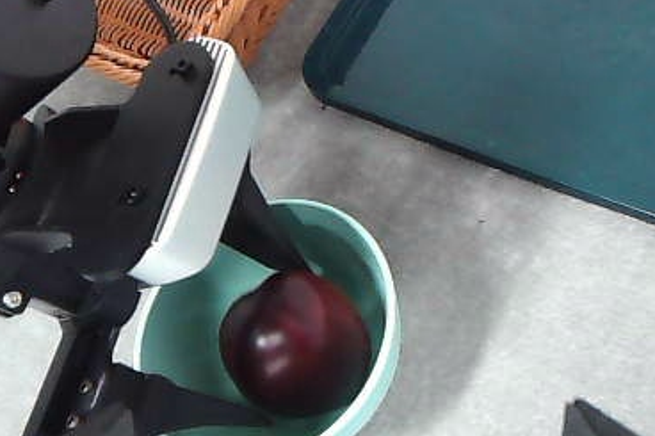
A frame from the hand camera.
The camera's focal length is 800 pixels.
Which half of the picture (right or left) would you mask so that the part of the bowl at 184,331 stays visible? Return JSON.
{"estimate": "right"}
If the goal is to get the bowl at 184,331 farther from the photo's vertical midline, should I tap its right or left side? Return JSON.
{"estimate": "right"}
